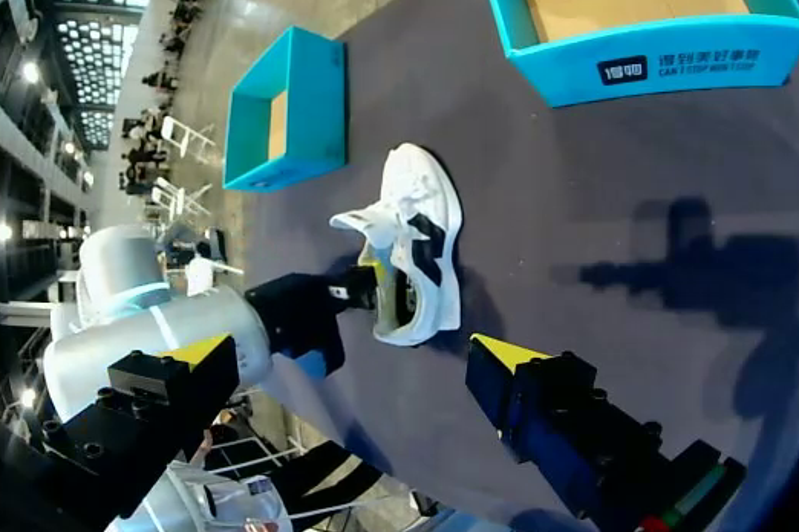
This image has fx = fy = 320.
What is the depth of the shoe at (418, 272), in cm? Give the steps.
Physical span ≈ 22.4 cm
Opposite edges: (382, 180), (440, 329)
Span in the image = √((440 − 382)² + (329 − 180)²) = 160 px
Distance from the camera = focal length × physical span ÷ span in the image = 320 × 22.4 ÷ 160 = 44.8 cm
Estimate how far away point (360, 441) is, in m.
0.585
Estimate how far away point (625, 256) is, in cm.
26.3
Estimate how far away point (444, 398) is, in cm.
44.0
